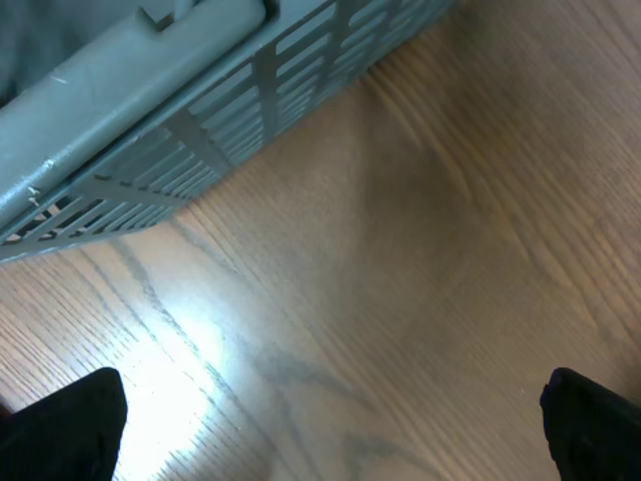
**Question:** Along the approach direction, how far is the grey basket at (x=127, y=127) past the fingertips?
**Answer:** 4.8cm

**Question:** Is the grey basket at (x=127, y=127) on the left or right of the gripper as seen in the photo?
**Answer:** left

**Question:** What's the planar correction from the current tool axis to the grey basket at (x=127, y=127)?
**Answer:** left: 5.4cm and up: 4.8cm

